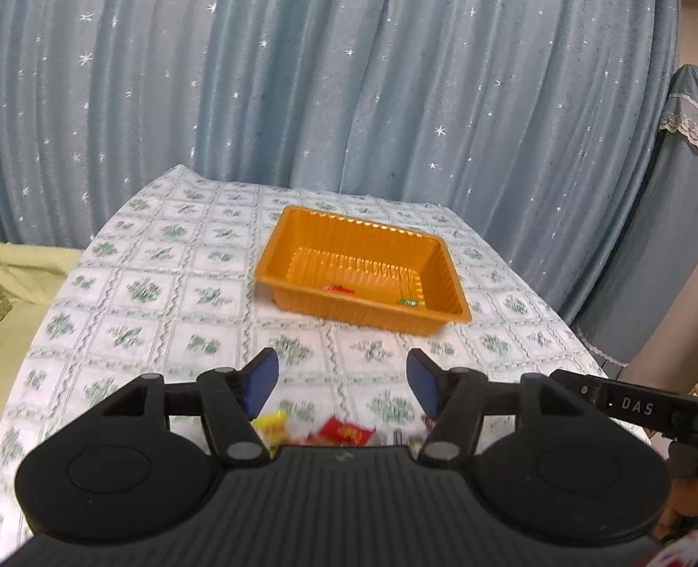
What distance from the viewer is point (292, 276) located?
0.502 meters

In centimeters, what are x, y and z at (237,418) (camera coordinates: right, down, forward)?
(-2.6, 3.2, 7.3)

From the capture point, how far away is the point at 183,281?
1.424 ft

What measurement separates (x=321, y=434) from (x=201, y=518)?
0.273 meters

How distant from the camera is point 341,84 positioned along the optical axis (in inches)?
27.16

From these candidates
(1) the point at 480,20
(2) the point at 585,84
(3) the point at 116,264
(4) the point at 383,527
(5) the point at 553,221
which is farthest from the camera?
(5) the point at 553,221

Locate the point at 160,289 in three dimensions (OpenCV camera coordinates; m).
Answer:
(-0.257, 0.010, 0.411)

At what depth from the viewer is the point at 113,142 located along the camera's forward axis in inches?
25.98

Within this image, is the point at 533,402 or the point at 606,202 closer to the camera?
the point at 533,402

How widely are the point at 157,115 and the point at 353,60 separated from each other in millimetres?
497

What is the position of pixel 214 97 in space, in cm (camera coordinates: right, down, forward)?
(-32.7, -45.0, 68.2)

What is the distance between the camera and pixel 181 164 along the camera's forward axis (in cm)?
74.6

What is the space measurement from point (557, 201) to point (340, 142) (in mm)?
910

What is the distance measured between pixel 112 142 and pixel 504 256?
1274mm

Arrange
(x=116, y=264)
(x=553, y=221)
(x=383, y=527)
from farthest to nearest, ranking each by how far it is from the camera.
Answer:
(x=553, y=221), (x=116, y=264), (x=383, y=527)

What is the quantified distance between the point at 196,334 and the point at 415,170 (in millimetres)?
745

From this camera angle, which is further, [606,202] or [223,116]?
[606,202]

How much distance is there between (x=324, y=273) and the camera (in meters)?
0.525

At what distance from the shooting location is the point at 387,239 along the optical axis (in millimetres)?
560

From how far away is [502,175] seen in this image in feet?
3.275

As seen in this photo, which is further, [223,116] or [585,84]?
[585,84]

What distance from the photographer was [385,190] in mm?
939

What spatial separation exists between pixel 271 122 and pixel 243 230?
14.64 inches
